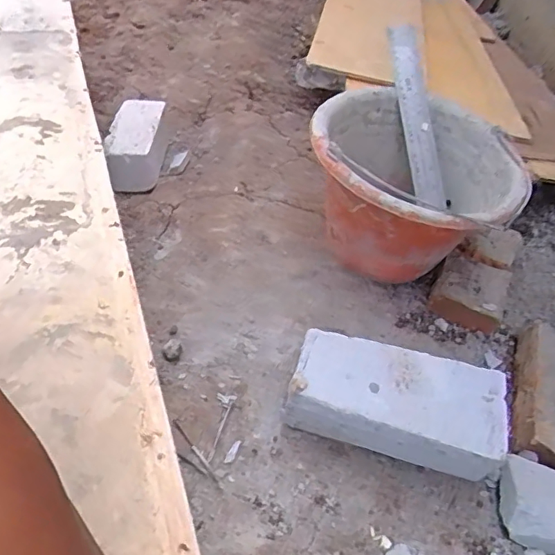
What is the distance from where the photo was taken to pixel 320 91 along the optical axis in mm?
1107

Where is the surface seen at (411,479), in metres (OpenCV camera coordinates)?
(0.133, 0.200, 0.523)

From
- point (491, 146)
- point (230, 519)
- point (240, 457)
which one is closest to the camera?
point (230, 519)

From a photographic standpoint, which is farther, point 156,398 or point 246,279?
point 246,279

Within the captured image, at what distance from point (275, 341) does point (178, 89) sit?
2.191 feet

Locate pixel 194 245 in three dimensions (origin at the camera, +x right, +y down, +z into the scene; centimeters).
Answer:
(-11.3, -4.3, 71.3)

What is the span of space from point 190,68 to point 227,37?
0.18 metres

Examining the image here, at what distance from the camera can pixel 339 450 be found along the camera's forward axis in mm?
535

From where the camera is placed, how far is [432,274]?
69.5 cm

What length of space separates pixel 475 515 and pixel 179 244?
0.48 metres

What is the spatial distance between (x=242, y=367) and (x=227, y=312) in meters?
0.08

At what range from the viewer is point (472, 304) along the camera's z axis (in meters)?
0.64

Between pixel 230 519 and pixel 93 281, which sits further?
pixel 93 281

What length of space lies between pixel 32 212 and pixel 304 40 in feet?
3.16

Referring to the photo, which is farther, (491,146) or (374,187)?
(491,146)

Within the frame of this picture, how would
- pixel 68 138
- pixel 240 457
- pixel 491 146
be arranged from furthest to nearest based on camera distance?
1. pixel 68 138
2. pixel 491 146
3. pixel 240 457

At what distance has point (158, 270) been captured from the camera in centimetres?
69.8

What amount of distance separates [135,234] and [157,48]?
2.268 feet

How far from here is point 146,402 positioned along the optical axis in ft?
1.52

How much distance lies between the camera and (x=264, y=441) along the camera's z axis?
0.52 metres

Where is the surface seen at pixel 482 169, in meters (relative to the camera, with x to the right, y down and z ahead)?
(0.260, -0.136, 0.668)

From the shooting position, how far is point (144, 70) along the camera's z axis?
117.1 cm

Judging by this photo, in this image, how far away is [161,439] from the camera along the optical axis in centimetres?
44.1
